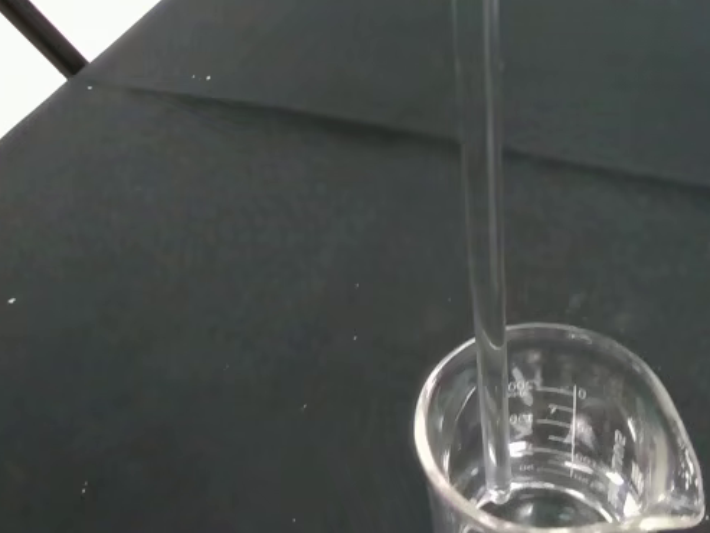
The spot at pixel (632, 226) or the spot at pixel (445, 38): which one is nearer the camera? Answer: the spot at pixel (632, 226)
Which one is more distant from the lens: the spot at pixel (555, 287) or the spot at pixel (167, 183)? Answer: the spot at pixel (167, 183)
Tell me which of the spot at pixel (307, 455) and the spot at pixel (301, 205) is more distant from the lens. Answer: the spot at pixel (301, 205)
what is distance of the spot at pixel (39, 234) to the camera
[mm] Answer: approximately 469 mm
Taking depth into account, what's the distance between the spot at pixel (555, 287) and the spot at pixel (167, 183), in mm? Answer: approximately 220 mm
